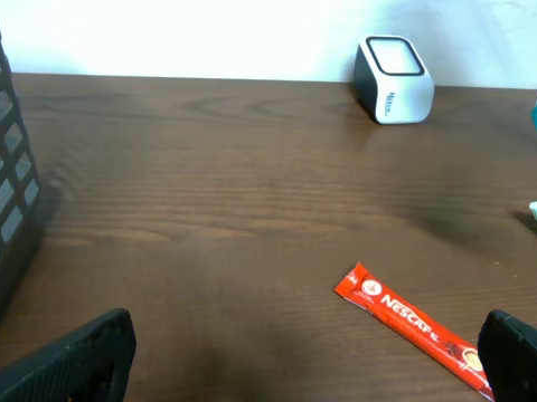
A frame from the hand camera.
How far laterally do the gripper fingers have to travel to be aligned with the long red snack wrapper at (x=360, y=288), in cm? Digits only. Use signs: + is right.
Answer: 4.4
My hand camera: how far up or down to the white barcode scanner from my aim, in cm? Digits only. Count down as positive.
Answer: -0.7
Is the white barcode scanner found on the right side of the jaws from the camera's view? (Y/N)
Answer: Y
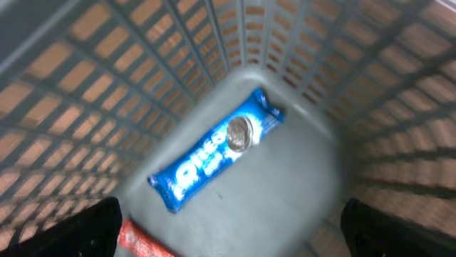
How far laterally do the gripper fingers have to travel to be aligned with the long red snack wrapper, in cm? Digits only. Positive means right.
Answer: -12.7
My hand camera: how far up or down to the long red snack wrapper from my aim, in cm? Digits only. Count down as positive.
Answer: 20.1
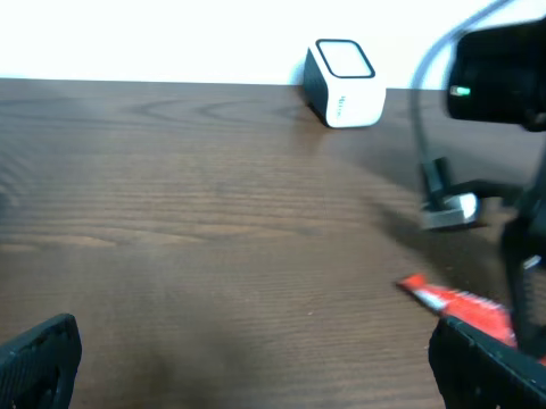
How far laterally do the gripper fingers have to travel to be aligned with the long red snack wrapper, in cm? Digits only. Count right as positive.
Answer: 16.5
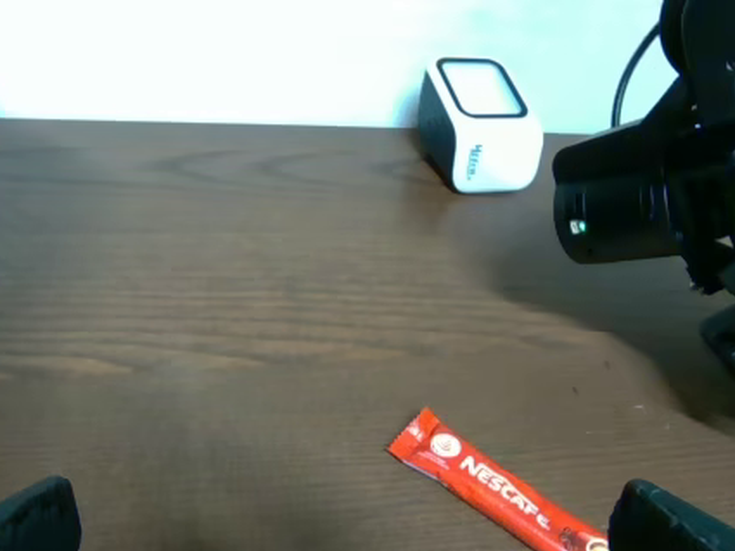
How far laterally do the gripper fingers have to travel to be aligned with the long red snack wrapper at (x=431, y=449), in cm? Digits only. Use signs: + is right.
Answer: 4.6
